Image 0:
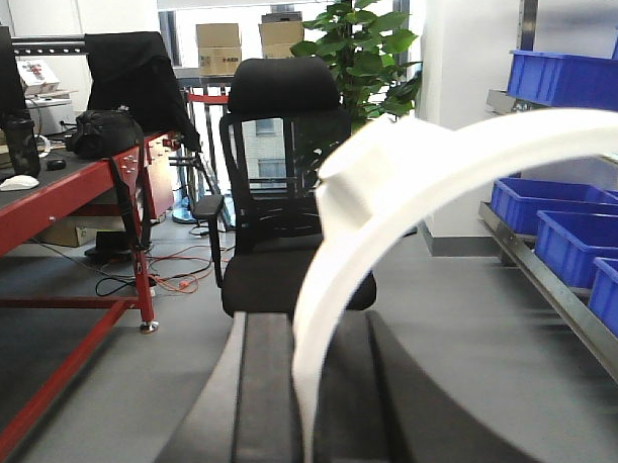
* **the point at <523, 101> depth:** 1.9 m
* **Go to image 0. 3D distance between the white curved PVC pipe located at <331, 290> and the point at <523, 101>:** 2.0 m
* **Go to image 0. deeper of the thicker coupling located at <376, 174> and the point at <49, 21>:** the point at <49, 21>
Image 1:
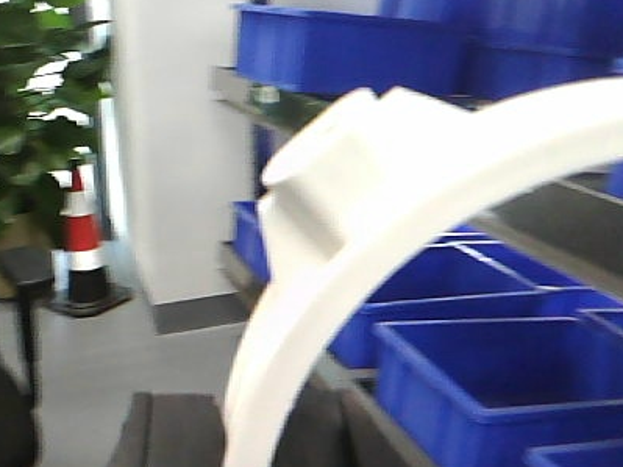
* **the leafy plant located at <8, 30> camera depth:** 2.4 m
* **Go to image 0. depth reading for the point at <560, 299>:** 1.6 m
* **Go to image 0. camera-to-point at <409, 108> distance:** 2.9 m
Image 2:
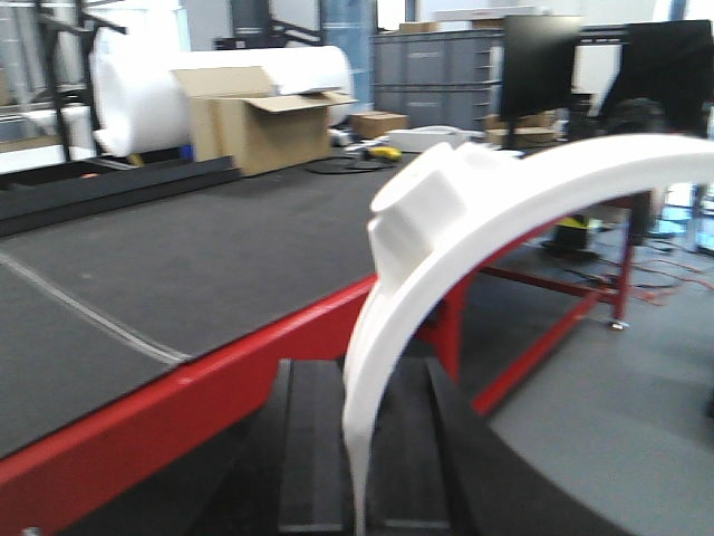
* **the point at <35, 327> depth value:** 0.9 m
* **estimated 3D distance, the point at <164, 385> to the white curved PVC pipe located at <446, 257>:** 0.7 m
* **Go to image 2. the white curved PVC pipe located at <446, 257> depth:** 0.1 m
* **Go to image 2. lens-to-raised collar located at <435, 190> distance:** 0.1 m
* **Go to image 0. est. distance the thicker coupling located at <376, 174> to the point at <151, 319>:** 2.2 m
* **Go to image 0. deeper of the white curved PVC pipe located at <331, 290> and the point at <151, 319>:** the point at <151, 319>
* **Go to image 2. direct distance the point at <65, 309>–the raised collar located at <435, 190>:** 1.0 m
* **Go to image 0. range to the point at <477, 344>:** 1.9 m
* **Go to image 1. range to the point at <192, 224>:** 2.4 m
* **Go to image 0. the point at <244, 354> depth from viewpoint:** 0.1 m
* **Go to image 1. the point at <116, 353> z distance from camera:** 2.5 m
